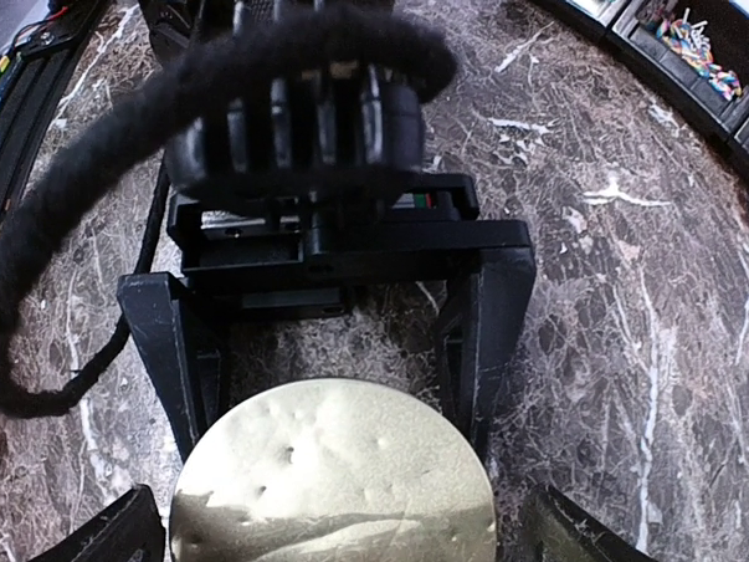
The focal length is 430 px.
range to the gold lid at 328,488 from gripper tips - 0.8 centimetres.
